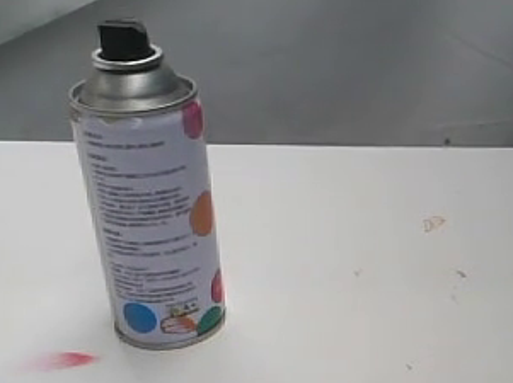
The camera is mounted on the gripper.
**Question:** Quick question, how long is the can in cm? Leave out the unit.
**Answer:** 15.3

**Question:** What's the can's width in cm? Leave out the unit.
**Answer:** 5.5

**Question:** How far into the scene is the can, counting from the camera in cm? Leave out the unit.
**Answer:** 35.9

